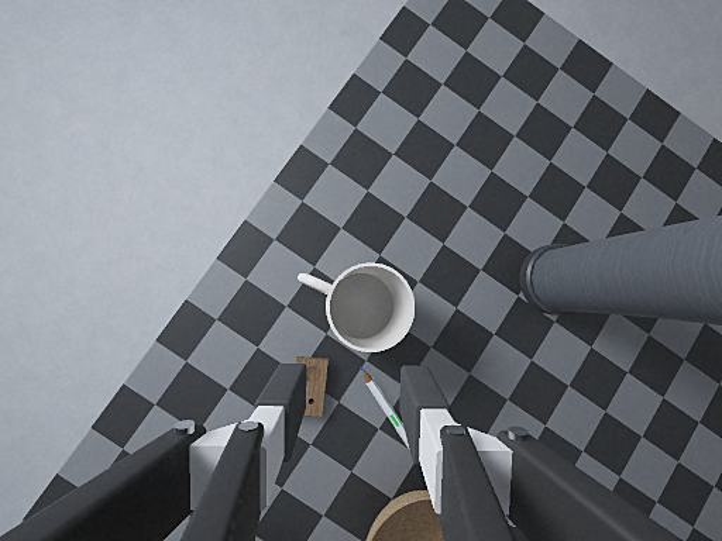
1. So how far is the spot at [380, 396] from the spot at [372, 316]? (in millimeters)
95 millimeters
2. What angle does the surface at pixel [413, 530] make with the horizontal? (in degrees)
0 deg
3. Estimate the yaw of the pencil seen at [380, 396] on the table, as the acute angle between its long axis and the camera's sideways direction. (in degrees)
57 deg
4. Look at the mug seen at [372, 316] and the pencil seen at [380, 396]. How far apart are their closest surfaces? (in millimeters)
30 millimeters
